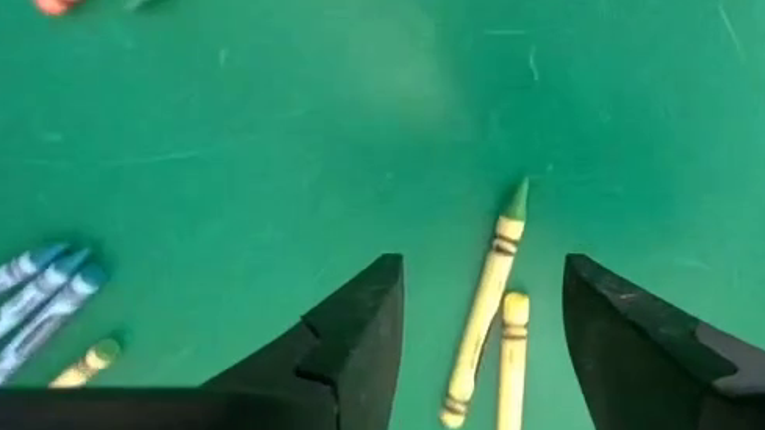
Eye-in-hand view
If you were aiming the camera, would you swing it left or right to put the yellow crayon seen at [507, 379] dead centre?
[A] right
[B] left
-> [A]
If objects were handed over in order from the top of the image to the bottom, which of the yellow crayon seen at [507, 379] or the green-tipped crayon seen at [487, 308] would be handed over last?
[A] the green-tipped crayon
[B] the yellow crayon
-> [B]
